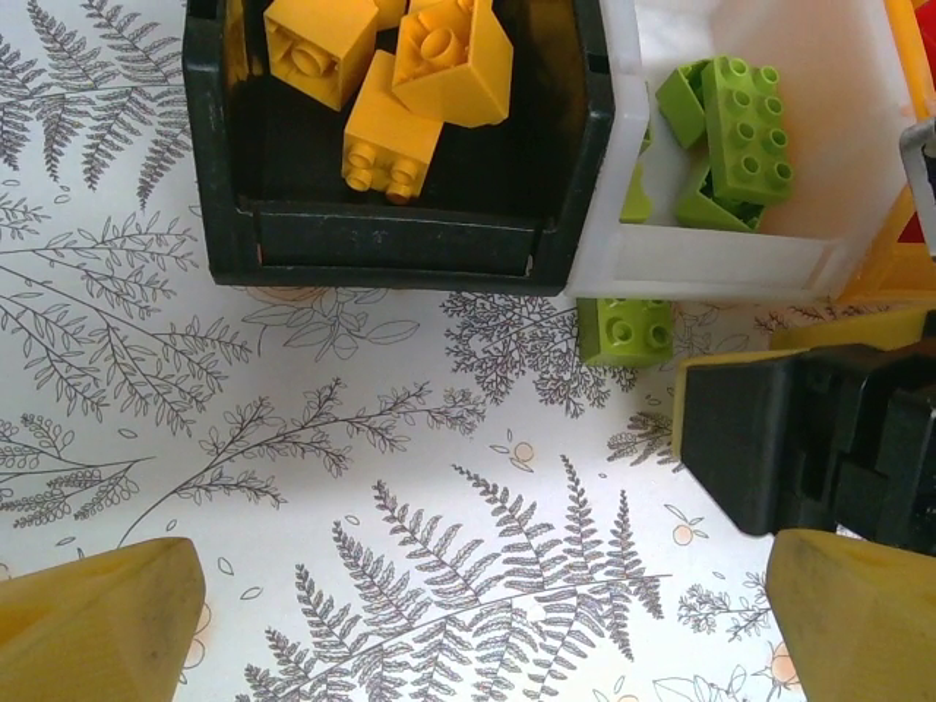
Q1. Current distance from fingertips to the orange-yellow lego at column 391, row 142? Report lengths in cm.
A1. ~15.5 cm

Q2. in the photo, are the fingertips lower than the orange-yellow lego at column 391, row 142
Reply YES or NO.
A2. YES

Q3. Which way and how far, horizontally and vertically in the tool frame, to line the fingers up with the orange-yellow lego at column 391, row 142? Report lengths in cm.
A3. left by 3.1 cm, up by 5.1 cm

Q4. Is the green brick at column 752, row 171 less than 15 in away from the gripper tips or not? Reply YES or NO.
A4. YES

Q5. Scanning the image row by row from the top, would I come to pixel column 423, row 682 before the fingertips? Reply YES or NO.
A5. NO

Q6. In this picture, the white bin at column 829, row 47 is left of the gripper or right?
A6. right

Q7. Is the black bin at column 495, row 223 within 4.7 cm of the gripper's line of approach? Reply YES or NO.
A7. YES

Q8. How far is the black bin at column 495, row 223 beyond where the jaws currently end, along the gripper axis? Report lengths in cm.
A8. ~12.0 cm

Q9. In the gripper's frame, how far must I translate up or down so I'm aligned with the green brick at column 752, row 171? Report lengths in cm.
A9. up by 3.7 cm

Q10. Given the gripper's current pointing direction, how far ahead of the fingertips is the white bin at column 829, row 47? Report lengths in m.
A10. ~0.191 m

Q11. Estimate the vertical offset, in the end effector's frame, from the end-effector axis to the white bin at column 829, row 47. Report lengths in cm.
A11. up by 8.3 cm

